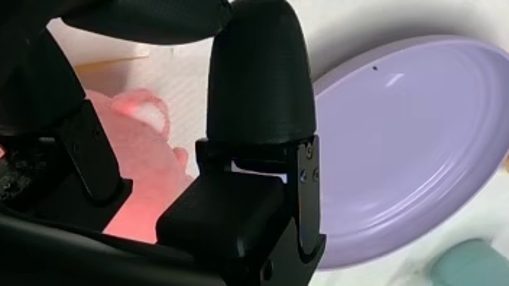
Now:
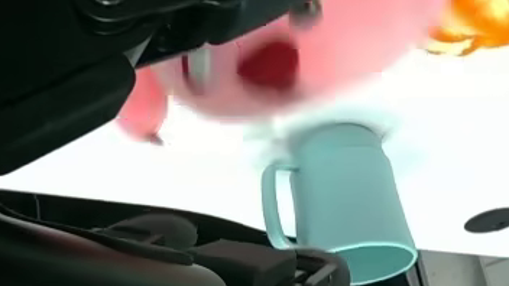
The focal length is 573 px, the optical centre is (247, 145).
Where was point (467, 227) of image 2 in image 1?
out of view
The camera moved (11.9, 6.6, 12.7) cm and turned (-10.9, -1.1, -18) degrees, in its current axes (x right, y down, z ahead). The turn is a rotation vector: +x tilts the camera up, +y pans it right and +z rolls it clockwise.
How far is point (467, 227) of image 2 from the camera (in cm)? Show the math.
In image 1: out of view, so can't triangulate
Depth ≈ 59.3 cm
